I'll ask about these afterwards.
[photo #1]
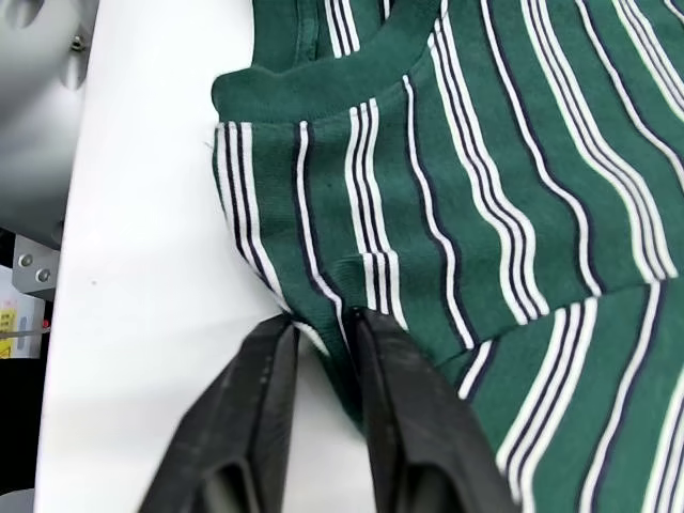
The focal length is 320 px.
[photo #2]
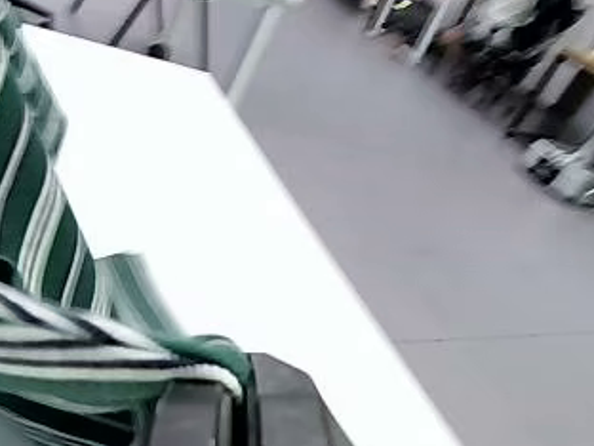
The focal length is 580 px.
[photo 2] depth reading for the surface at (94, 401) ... 3.2 inches.
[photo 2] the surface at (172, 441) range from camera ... 2.6 inches.
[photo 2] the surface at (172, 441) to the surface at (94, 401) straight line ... 0.8 inches.
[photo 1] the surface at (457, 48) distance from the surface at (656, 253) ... 4.3 inches.
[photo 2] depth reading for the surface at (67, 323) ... 3.3 inches.
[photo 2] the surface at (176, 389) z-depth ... 2.9 inches.
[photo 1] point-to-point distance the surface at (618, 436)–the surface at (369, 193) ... 4.5 inches.
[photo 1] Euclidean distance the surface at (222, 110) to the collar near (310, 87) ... 1.3 inches.
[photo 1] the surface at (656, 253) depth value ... 4.6 inches.
